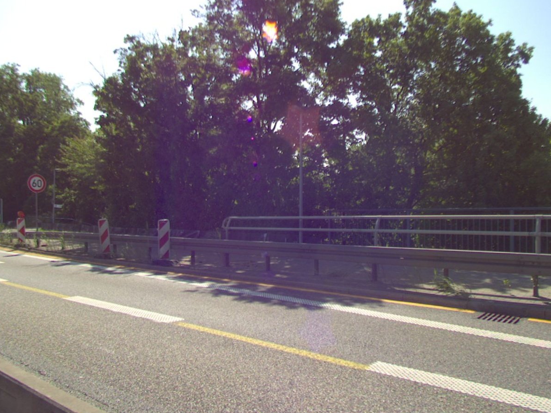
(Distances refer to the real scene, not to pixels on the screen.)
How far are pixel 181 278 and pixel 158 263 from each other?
5.11 ft

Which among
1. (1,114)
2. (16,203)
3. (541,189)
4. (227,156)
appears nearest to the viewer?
(541,189)

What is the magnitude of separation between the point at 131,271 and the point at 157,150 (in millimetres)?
8211

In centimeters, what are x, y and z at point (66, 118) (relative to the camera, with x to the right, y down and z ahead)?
(-2520, -1028, 5447)

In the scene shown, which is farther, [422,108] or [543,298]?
[422,108]

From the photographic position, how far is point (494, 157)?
12.3 m

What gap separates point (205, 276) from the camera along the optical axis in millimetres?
10584

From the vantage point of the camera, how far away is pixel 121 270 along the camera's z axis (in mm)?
12584

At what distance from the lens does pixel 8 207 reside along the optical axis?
43502 millimetres

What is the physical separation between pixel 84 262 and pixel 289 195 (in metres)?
7.39

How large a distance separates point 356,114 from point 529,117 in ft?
15.1

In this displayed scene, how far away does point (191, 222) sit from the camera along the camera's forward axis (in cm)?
1992

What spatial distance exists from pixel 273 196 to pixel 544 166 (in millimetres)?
8251

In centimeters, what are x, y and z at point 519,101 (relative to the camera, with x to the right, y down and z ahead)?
(646, -269, 1252)

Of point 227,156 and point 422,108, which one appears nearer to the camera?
point 422,108

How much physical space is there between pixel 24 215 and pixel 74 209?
7688 mm

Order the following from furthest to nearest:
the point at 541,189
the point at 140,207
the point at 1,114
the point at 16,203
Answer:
1. the point at 1,114
2. the point at 16,203
3. the point at 140,207
4. the point at 541,189

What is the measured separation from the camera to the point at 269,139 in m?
15.5

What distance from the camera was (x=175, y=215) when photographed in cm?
2023

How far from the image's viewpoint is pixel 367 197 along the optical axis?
47.7 ft

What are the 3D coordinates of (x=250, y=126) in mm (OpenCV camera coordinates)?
(-881, -2722, 16212)

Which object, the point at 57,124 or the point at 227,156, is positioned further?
the point at 57,124

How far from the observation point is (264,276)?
1018 centimetres
